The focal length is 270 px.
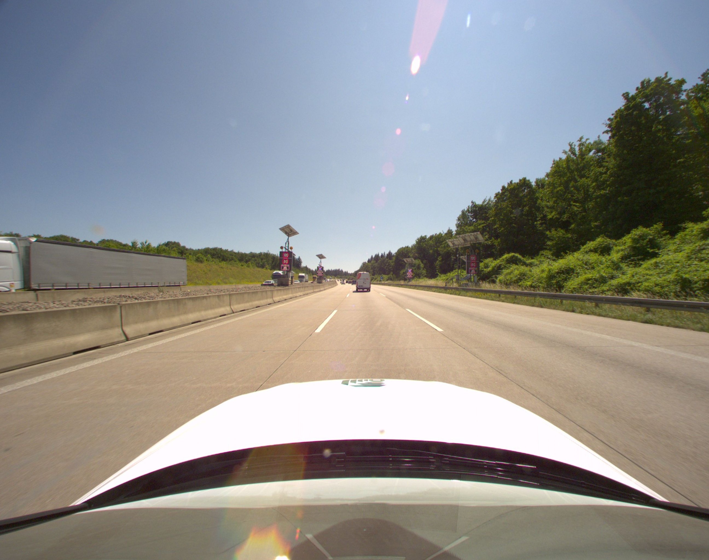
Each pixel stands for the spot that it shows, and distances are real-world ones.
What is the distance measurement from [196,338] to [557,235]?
42385mm

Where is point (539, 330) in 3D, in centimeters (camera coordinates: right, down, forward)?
(512, 148, 755)

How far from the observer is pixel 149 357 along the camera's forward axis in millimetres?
5554

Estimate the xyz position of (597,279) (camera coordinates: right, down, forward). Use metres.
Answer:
(13.92, 0.08, 15.50)

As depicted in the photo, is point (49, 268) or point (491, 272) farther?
point (491, 272)

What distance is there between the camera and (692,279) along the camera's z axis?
10.8m

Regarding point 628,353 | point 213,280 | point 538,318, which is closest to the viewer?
point 628,353

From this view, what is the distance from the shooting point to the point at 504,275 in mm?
25932

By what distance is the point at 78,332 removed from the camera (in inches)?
240

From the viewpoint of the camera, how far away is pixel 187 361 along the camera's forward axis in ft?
17.3

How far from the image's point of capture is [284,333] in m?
7.87

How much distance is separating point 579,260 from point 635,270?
4.89 metres

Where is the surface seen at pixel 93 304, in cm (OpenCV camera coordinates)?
(-801, 78, 801)

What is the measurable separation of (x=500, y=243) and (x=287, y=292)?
44530mm

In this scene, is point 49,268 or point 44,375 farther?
point 49,268

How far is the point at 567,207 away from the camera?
41032mm

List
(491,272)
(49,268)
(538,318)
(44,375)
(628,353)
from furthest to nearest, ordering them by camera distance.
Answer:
(491,272) → (49,268) → (538,318) → (628,353) → (44,375)

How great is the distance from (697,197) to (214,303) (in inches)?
1404

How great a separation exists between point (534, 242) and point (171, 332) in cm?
5758

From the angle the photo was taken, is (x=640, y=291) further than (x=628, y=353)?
Yes

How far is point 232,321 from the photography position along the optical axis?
10.7 m

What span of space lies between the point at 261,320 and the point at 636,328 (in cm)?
1233

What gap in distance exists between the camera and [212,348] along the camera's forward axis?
6227 mm
